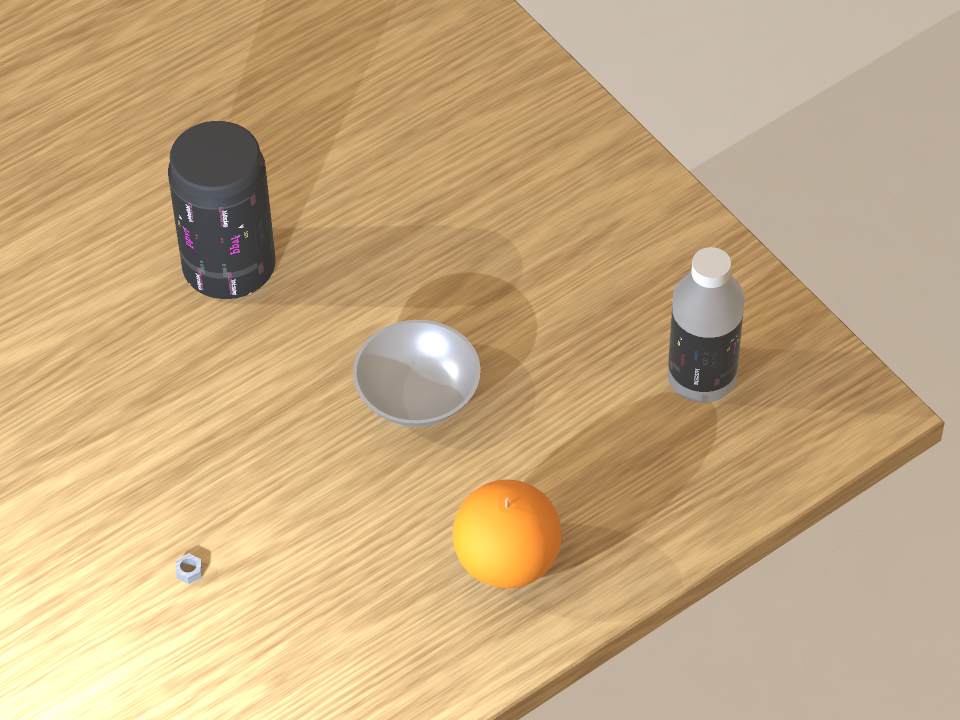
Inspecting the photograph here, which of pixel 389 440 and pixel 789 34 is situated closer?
pixel 389 440

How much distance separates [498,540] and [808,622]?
851 millimetres

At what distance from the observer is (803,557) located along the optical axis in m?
3.092

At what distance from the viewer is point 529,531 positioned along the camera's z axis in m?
2.272

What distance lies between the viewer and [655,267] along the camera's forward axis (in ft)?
8.227

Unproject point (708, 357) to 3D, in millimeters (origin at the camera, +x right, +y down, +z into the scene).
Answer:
(181, -2, 2376)

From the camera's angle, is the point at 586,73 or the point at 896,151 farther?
the point at 896,151

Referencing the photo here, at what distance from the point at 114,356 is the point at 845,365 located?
59.7cm

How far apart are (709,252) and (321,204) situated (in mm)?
387

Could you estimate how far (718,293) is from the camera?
91.75 inches

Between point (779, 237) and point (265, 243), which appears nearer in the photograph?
point (265, 243)

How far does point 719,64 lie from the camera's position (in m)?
3.488

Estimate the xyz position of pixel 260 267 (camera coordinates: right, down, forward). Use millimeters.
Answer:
(-181, -76, 2473)

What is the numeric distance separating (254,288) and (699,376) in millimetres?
379

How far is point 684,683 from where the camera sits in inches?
118.37

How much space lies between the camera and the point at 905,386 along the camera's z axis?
2433mm

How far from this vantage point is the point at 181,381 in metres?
2.444
